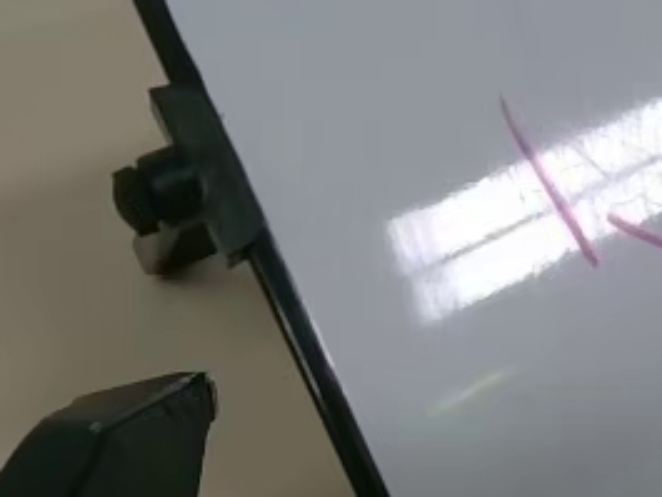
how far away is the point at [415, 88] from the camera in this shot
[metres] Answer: 0.191 m
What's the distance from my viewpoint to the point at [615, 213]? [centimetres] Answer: 18.8 cm
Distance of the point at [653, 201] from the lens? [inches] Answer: 7.5 in
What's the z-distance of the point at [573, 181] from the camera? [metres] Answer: 0.189 m
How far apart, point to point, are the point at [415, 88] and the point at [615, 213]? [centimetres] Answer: 4.6 cm
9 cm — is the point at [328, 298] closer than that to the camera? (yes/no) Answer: No
